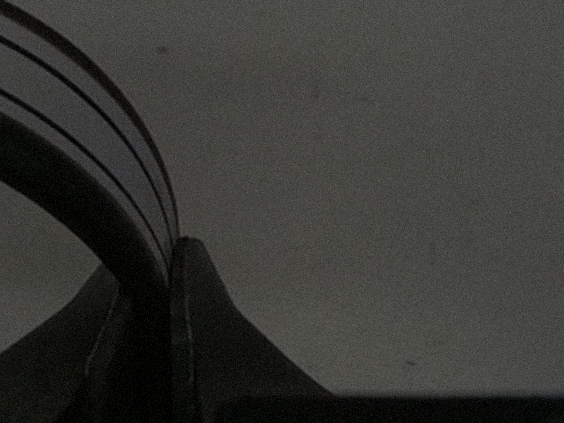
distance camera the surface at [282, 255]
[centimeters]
50.3 cm
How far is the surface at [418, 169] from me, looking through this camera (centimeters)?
51.4 cm
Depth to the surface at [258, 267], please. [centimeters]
50.2 cm
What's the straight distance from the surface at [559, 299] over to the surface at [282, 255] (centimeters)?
16.9 cm
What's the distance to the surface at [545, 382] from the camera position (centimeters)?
47.8 cm
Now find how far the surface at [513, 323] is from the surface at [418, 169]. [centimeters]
11.1 cm
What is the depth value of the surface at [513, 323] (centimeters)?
48.7 cm
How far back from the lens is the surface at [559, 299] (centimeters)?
48.9 cm
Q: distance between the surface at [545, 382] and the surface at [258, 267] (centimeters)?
18.2 cm
